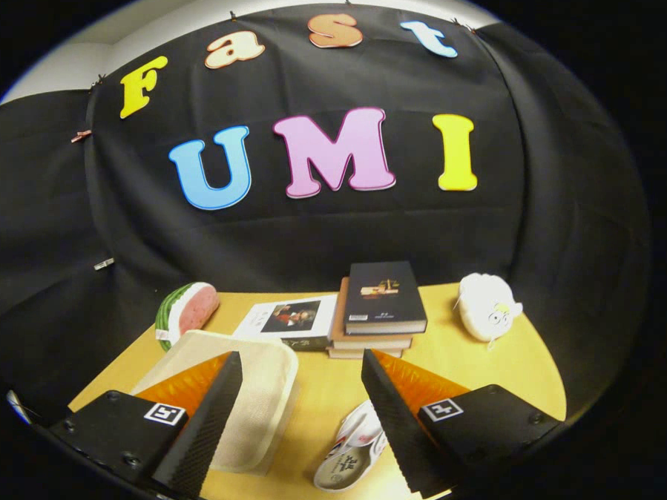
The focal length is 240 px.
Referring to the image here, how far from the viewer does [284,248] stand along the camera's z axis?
0.86m

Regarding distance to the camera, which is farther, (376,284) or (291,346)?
(376,284)

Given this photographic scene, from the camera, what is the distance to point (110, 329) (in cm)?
71.5

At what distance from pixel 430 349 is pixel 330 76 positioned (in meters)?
0.96

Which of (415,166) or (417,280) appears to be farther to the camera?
(417,280)

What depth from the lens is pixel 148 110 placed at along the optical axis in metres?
0.62

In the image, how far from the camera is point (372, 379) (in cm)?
11.8

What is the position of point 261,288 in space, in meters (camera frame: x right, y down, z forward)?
(-0.285, 0.176, 0.931)

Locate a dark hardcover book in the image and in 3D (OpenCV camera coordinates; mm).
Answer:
(383,297), at (114, 122, 532)

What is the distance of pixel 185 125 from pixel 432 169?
2.967 feet

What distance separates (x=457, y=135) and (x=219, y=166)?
2.769 ft

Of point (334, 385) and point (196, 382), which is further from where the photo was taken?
point (334, 385)

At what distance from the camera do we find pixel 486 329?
43.9 cm

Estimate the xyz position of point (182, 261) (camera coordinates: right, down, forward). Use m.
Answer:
(-0.624, 0.053, 0.876)

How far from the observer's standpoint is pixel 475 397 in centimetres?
6.8

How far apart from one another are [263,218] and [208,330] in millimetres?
471

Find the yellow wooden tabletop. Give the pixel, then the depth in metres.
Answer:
[475, 364], 0.408 metres

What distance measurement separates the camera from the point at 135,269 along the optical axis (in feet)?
2.83

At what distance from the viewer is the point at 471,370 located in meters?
0.40
